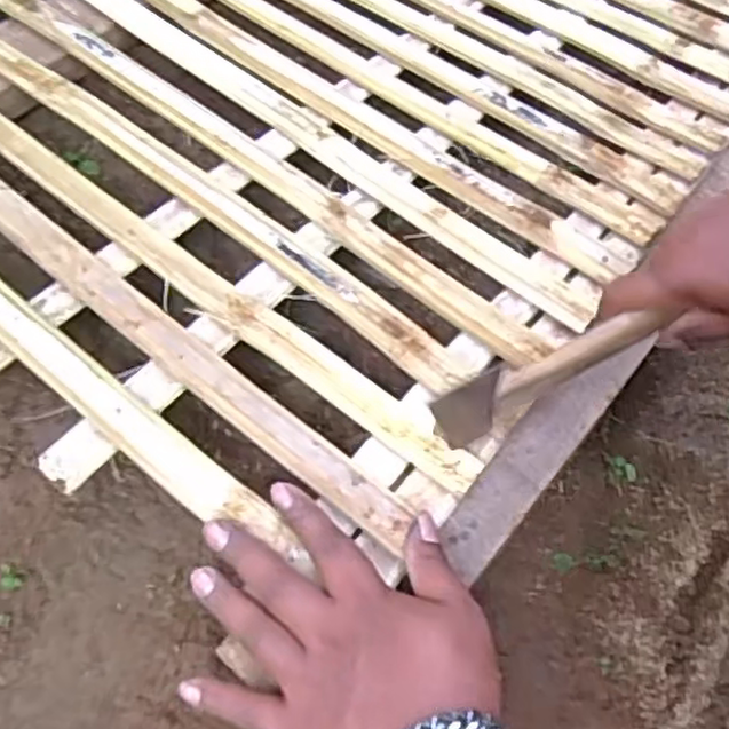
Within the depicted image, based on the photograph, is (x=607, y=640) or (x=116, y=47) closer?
(x=607, y=640)

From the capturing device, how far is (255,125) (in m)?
0.629

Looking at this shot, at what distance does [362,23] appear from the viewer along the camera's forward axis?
0.684 meters

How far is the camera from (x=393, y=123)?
61.2cm

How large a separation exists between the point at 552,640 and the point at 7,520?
34.6 cm

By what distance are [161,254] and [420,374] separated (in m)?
0.200

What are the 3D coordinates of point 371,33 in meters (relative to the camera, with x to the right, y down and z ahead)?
(0.007, -0.310, 0.673)

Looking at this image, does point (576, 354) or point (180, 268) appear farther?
point (180, 268)

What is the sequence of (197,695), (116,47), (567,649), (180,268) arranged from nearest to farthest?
(197,695) → (567,649) → (180,268) → (116,47)

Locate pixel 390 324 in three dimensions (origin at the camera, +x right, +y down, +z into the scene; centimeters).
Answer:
(1.9, -3.0, 50.9)

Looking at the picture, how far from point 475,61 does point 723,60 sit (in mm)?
230

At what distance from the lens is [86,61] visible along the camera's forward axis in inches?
25.84

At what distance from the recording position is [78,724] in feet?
1.518

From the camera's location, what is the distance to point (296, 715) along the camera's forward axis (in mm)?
400

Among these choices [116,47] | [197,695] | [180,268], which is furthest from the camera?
[116,47]

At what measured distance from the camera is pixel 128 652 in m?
0.478

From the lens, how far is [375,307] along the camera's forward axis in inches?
20.30

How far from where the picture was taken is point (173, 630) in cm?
48.3

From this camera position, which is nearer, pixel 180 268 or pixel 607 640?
pixel 607 640

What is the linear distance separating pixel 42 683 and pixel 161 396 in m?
0.166

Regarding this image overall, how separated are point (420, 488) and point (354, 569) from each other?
0.068m

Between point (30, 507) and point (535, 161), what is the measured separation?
0.429 m

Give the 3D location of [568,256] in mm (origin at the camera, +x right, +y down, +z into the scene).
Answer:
(150, -81, 539)
